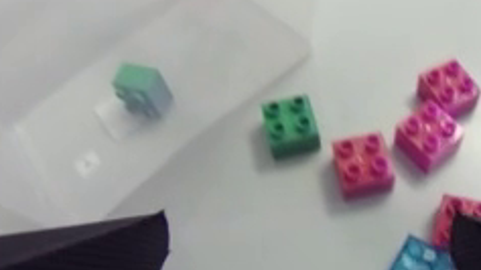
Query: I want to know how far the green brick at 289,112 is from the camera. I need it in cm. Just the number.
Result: 29.3
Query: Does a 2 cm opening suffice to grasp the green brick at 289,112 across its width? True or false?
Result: false
